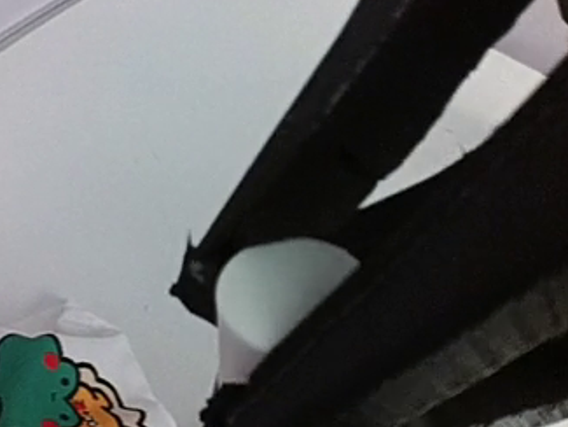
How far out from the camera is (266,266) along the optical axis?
2.46 inches

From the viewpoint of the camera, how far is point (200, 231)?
45.5 centimetres

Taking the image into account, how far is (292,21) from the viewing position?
64.2 centimetres

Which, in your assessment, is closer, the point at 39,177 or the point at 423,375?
the point at 423,375

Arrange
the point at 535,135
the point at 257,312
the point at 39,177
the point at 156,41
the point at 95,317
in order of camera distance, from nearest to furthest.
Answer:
the point at 535,135 < the point at 257,312 < the point at 95,317 < the point at 39,177 < the point at 156,41

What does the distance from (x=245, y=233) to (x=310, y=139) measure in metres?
0.013

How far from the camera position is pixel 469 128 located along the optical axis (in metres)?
0.561

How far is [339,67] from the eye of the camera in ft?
0.205

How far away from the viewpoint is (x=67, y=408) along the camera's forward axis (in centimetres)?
30.7

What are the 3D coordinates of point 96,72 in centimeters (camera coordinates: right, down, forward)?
(-18.6, -13.9, 56.1)

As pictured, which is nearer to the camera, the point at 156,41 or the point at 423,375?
the point at 423,375

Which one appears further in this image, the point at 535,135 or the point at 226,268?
the point at 226,268

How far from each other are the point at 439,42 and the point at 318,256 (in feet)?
0.084

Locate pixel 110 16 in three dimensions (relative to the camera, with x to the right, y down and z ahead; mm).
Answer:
(-193, -219, 623)

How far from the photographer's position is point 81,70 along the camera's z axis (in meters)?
0.561

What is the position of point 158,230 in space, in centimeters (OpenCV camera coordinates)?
(-9.7, 1.3, 45.2)

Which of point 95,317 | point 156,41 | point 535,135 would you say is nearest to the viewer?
point 535,135

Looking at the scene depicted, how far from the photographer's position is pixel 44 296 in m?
0.407

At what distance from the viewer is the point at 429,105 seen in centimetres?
6.0

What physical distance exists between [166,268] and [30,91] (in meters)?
0.249

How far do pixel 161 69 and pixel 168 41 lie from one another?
0.048 meters

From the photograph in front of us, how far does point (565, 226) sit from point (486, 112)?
582mm

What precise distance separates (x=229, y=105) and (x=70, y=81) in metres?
0.162
